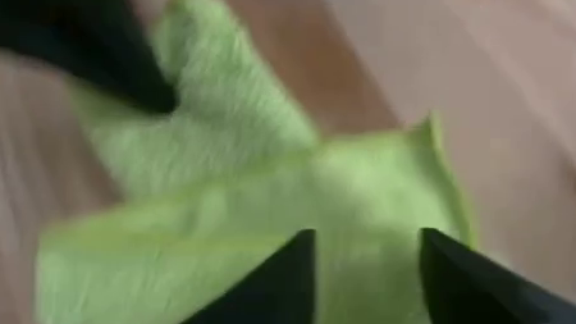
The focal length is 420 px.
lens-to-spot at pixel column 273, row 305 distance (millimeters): 68
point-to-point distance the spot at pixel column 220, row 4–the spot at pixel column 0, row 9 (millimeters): 86
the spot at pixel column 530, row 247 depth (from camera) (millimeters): 131
